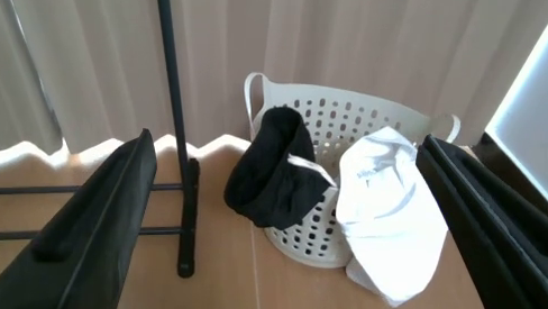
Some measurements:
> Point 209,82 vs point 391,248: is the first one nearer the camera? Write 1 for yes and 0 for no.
0
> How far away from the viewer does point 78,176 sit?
43.6 in
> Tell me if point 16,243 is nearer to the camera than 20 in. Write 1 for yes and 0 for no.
0
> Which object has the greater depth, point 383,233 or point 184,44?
point 184,44
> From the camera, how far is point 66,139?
43.1 in
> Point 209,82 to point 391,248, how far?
27.1 in
